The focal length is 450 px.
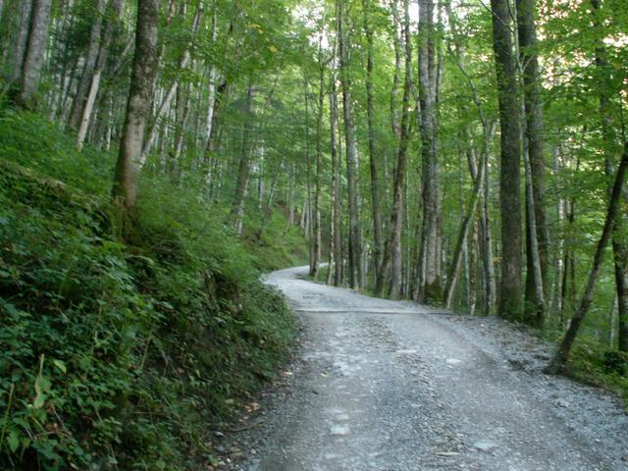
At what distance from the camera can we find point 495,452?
4.33m

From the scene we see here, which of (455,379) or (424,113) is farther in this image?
(424,113)

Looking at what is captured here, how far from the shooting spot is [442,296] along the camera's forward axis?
13.6 m

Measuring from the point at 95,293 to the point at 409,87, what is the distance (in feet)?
47.4

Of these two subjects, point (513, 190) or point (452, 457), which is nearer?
point (452, 457)

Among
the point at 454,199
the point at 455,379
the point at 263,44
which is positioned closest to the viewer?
the point at 455,379

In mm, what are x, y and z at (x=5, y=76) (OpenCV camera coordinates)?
(-5943, -3071, 8672)

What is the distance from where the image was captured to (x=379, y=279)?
695 inches

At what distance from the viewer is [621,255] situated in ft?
32.0

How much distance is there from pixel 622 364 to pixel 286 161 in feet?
66.8

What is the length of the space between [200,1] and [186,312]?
6179 mm

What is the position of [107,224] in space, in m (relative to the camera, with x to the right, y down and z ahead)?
(-2.25, -0.12, 4.90)

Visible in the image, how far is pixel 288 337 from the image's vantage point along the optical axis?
26.1 feet

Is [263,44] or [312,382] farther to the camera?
[263,44]

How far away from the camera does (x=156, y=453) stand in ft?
11.2

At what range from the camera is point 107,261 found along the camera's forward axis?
3947 millimetres

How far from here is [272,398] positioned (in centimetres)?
569

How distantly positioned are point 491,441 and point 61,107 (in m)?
14.0

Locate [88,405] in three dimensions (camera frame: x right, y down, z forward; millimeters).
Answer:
(-1521, 1150, 3041)

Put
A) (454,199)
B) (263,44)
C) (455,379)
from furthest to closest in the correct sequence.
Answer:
(454,199)
(263,44)
(455,379)

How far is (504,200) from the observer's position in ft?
35.6

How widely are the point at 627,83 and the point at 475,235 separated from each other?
1811 centimetres

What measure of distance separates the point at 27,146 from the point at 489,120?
44.8 feet
